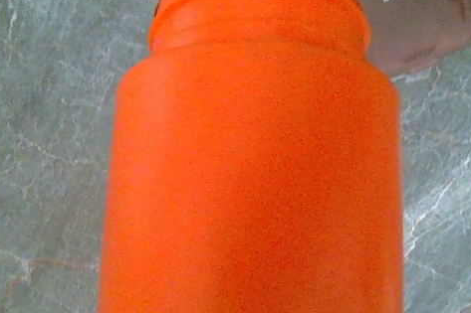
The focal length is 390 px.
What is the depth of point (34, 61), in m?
0.124
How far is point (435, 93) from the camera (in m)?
0.117
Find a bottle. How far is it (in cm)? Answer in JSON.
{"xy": [245, 212], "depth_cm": 5.5}
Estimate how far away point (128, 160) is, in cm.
6.3
